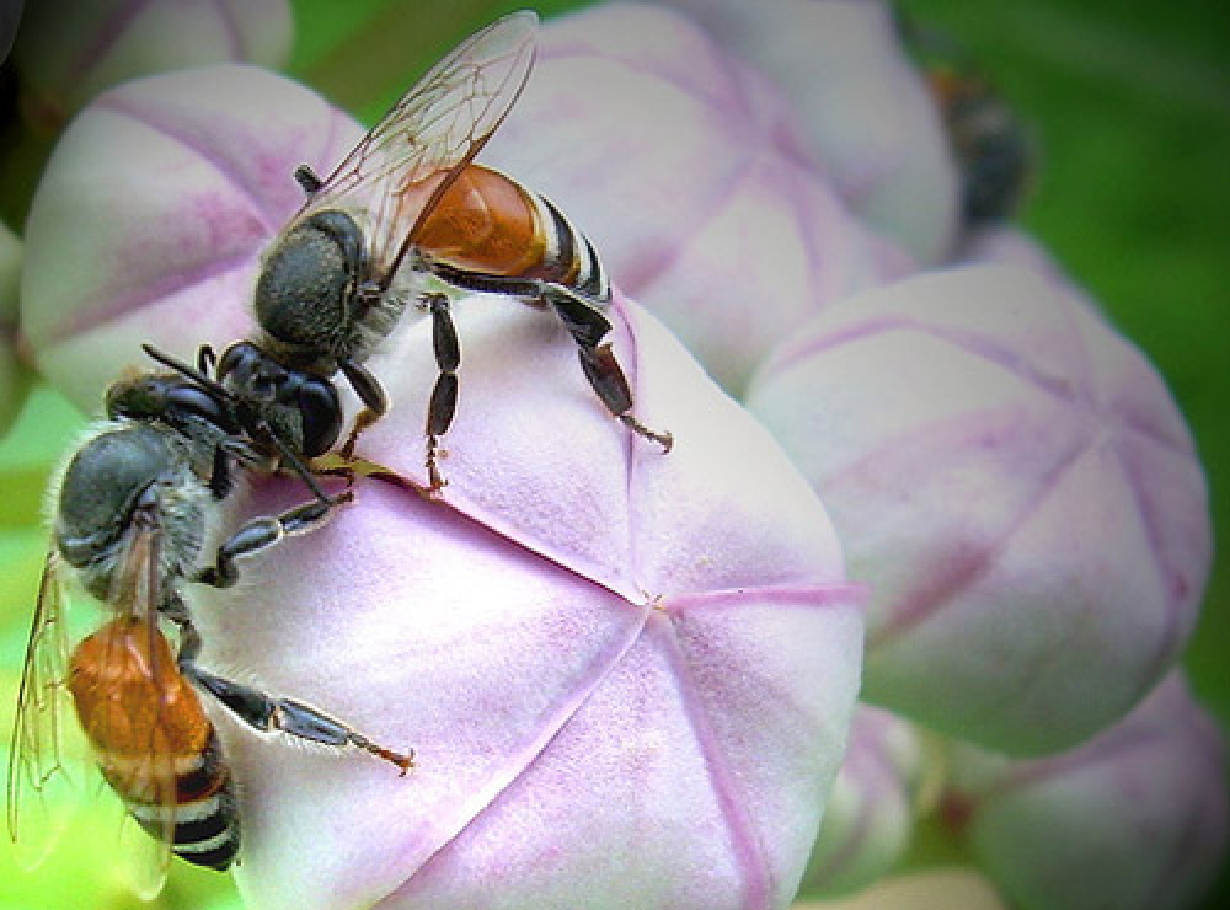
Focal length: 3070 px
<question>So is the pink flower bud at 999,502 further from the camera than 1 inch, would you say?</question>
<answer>yes</answer>
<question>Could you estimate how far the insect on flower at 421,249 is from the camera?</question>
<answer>around 2.2 inches</answer>
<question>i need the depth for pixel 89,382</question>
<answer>around 2.4 inches</answer>
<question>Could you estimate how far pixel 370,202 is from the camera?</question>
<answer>around 2.2 inches</answer>
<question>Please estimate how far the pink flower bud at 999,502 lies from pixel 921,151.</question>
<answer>around 0.8 inches</answer>
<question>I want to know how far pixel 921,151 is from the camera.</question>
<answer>around 3.2 inches</answer>
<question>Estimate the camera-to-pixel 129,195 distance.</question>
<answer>around 2.4 inches</answer>
